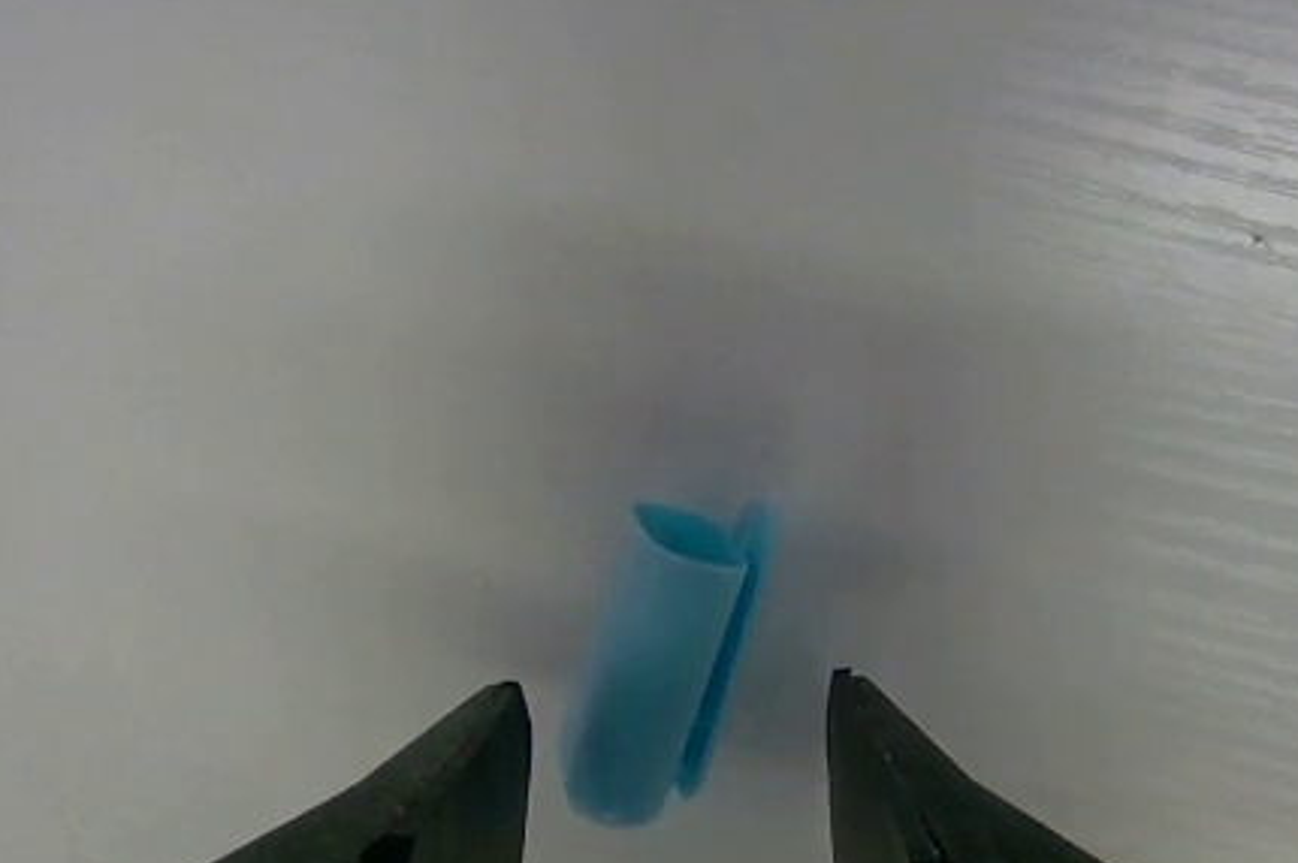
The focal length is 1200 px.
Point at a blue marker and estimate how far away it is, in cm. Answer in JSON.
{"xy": [656, 683], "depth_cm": 14.6}
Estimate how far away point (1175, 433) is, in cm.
14.8
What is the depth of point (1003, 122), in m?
0.15
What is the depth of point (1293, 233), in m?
0.14
